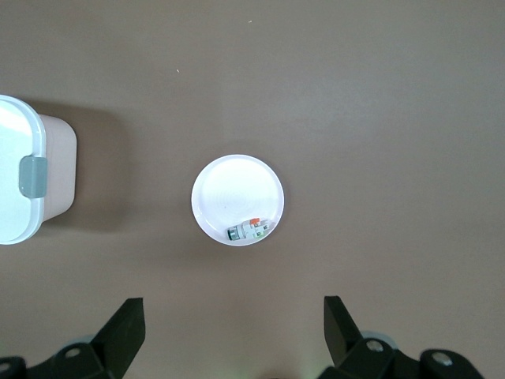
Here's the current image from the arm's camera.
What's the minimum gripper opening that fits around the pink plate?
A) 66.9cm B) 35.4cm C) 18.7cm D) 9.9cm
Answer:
C
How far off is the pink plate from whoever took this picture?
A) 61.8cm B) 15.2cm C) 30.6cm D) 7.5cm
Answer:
A
